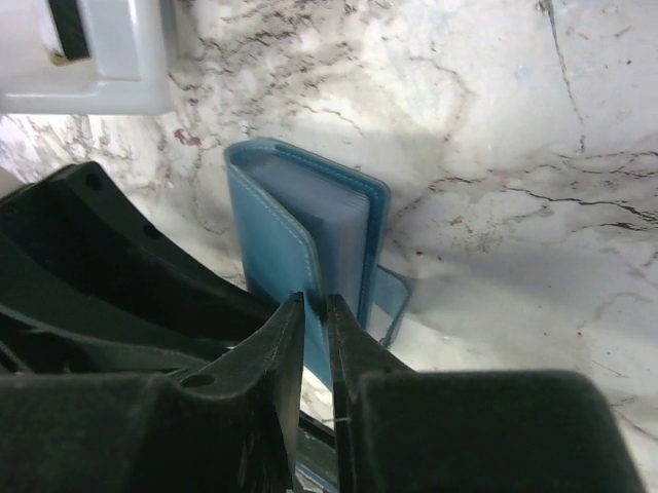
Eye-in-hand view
1. Figure out the distance from the fingertips to the card holder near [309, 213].
1) 2.0 cm
2) 0.7 cm
3) 1.2 cm
4) 3.3 cm
4
